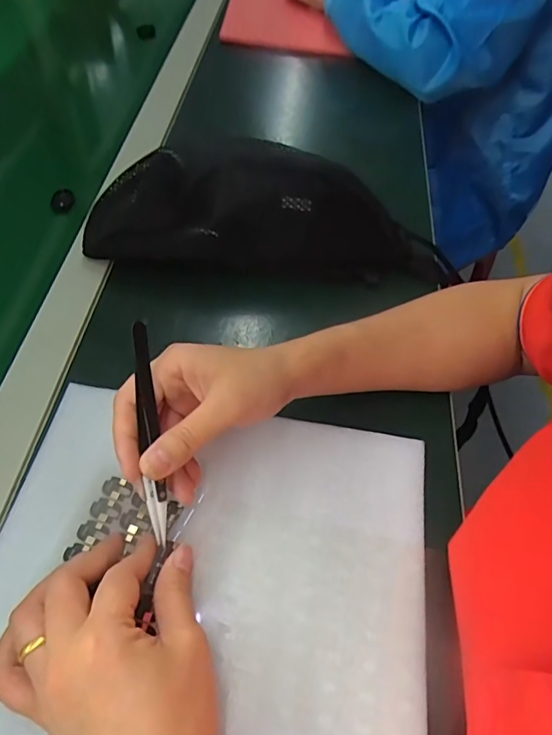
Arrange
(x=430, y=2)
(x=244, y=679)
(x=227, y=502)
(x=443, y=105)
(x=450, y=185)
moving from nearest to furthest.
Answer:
(x=244, y=679)
(x=227, y=502)
(x=430, y=2)
(x=443, y=105)
(x=450, y=185)

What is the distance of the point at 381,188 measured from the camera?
766 mm

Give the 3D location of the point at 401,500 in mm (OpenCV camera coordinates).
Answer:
(84, 89, 331)

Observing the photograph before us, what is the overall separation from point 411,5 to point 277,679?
73.4 cm

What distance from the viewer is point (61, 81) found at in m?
1.121

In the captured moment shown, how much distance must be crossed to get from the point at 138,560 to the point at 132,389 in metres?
0.095

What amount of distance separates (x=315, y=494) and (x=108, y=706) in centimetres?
16.6

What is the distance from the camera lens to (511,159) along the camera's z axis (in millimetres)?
806

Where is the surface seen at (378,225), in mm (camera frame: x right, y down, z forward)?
(93, -129, 445)

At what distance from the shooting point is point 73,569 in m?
0.260

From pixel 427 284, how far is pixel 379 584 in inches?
11.09

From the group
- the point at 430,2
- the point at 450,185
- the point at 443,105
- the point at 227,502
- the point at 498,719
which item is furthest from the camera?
the point at 450,185

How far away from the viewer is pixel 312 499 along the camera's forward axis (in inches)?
12.88

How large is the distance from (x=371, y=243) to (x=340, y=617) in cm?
30.6

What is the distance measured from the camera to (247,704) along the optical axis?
0.853 feet

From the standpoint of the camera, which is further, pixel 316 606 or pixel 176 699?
pixel 316 606

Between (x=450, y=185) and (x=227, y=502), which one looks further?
(x=450, y=185)

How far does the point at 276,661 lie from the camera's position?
271 millimetres

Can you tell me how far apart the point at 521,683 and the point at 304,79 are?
734mm

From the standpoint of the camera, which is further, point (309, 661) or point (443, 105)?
point (443, 105)

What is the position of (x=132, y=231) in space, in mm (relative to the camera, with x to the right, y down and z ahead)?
(-130, -123, 446)

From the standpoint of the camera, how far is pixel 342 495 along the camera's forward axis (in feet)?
1.084

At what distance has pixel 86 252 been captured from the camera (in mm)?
444
